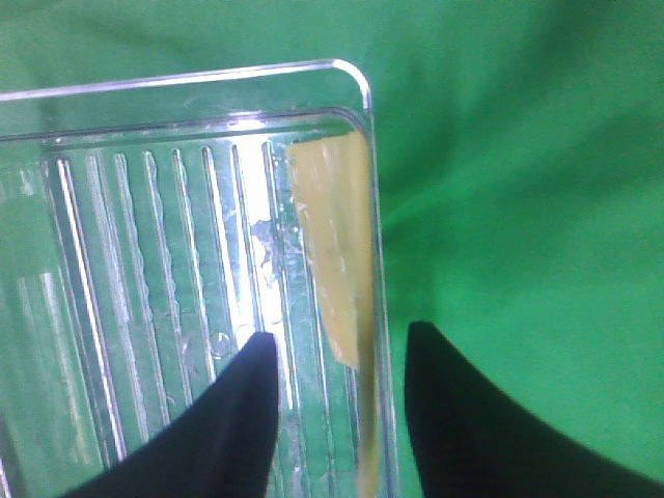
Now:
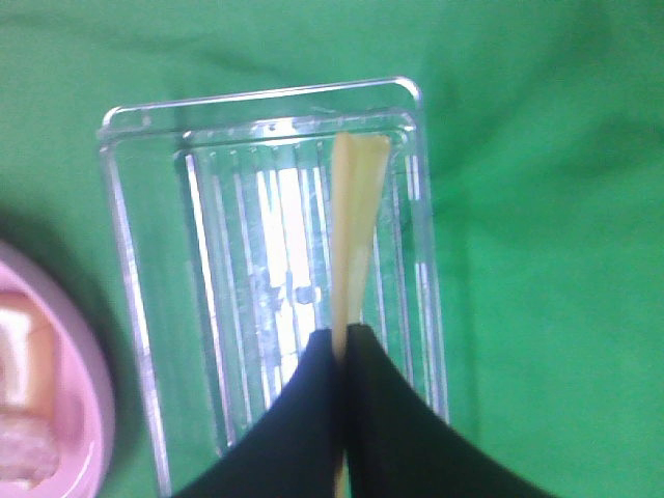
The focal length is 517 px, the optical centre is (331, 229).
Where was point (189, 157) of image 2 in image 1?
[61, 162]
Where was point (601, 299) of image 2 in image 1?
[601, 348]
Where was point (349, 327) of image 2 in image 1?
on the gripper
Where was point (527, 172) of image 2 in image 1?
[510, 186]
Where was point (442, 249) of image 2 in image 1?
[400, 285]
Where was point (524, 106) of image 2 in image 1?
[506, 98]
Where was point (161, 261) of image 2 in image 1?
[30, 301]
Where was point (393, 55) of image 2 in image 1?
[333, 27]
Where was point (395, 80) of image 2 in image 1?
[337, 64]
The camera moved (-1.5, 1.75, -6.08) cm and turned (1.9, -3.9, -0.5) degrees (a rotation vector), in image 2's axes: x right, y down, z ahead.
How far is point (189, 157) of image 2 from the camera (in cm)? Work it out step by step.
In image 1: (61, 162)
Lens distortion: small
With the camera's turn undone = (61, 162) rotated by (-1.9, 3.9, 0.5) degrees = (106, 179)
Shift in x = 106 - 189 = -83 px
Pixels from centre = 106 - 331 = -225 px
Depth = (focal length × move right - pixels from centre × move ahead) / shift = (517 × (-1.5) - (-225) × (-6.08)) / (-83) = (-775.5 - 1368) / (-83) = -2143.5 / (-83) = 25.8 cm
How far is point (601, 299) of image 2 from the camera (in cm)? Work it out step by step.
In image 1: (601, 348)
Lens distortion: small
With the camera's turn undone = (601, 348) rotated by (-1.9, 3.9, 0.5) degrees = (649, 374)
Shift in y = 374 - 299 = 75 px
Pixels from centre = 374 - 229 = 145 px
Depth = (focal length × move down - pixels from centre × move ahead) / shift = (517 × 1.75 - 145 × (-6.08)) / 75 = (904.75 - (-881.6)) / 75 = 1786.35 / 75 = 23.8 cm
